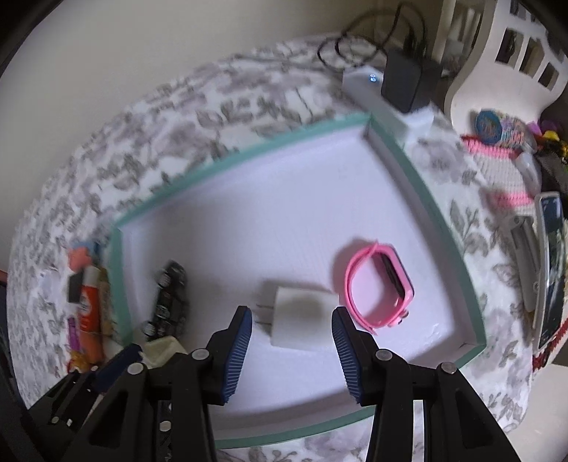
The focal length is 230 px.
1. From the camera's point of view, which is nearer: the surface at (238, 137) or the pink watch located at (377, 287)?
the pink watch located at (377, 287)
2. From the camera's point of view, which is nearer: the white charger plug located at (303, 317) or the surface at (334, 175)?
the white charger plug located at (303, 317)
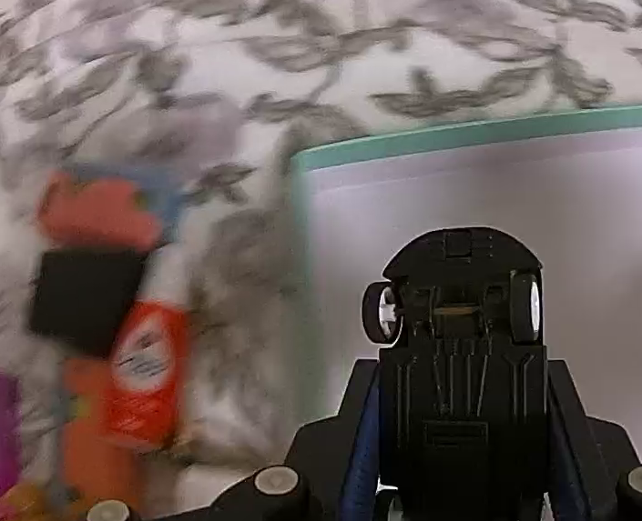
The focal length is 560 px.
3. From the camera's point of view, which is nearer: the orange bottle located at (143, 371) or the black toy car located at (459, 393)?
the black toy car
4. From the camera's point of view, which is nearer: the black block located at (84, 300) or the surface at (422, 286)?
the surface at (422, 286)
